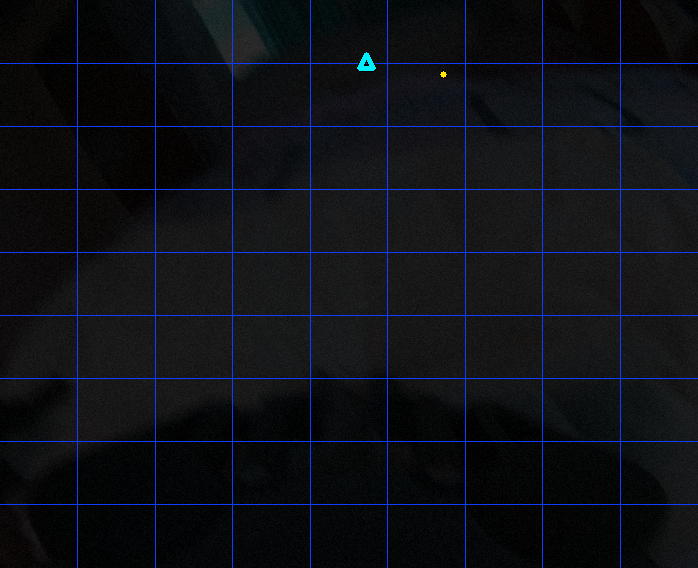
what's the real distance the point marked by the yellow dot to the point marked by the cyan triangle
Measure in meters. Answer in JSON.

{"result_m": 1.04}

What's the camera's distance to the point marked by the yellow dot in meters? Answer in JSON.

{"result_m": 0.75}

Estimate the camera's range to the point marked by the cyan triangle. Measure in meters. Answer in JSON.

{"result_m": 1.48}

